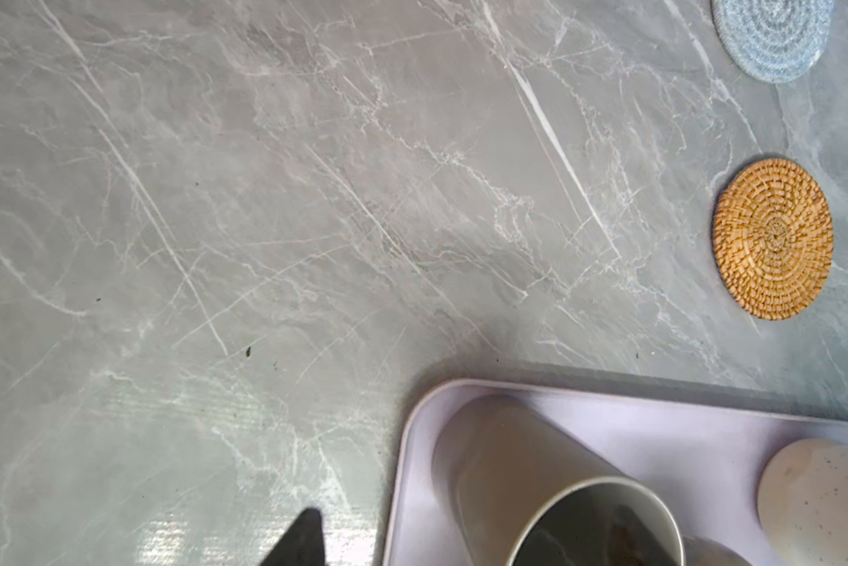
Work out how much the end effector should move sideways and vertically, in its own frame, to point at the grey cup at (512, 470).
18mm right, then 87mm down.
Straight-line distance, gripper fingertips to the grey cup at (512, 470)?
127mm.
